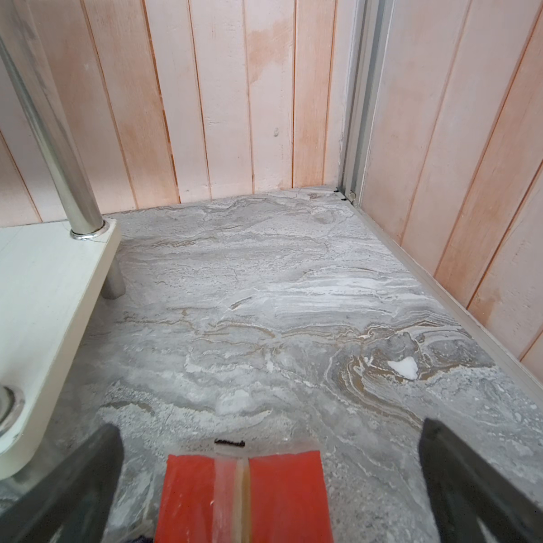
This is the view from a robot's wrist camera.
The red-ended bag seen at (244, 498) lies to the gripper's left.
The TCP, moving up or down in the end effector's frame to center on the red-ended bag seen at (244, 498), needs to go 81 millimetres down.
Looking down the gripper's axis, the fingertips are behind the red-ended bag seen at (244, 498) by 27 millimetres.
